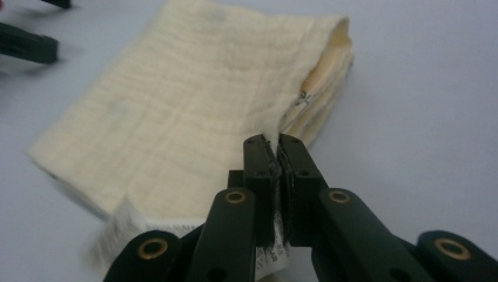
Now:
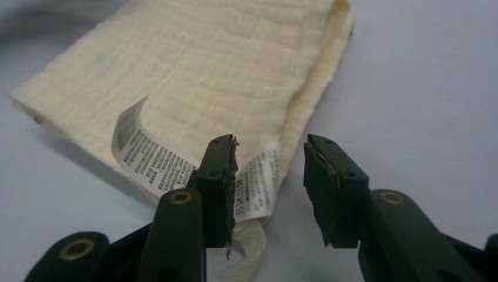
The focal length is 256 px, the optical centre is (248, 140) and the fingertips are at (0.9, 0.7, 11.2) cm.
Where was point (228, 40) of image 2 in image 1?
[230, 77]
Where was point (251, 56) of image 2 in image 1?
[253, 90]
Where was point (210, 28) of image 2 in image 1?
[213, 67]
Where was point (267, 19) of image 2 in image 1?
[265, 47]
